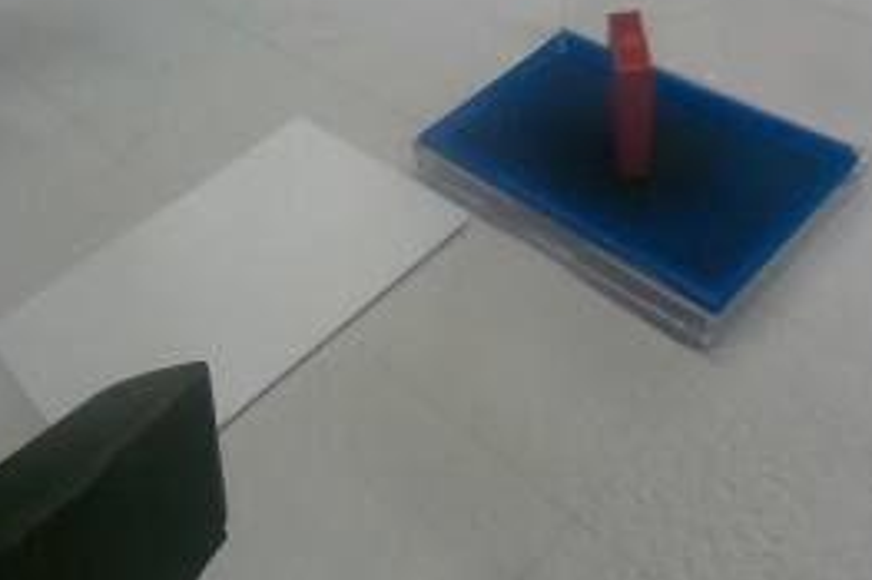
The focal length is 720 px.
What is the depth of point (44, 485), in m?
0.063
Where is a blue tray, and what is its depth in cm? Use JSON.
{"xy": [694, 223], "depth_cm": 23.0}
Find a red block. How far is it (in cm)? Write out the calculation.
Pixel: (631, 87)
Endpoints: (631, 11), (631, 177)
Apparent size = 177 − 11 = 166 px
True size ≈ 5.1 cm
Distance = focal length × true size / apparent size = 720 × 5.1 / 166 = 22.1 cm
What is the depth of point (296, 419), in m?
0.223
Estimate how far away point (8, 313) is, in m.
0.270
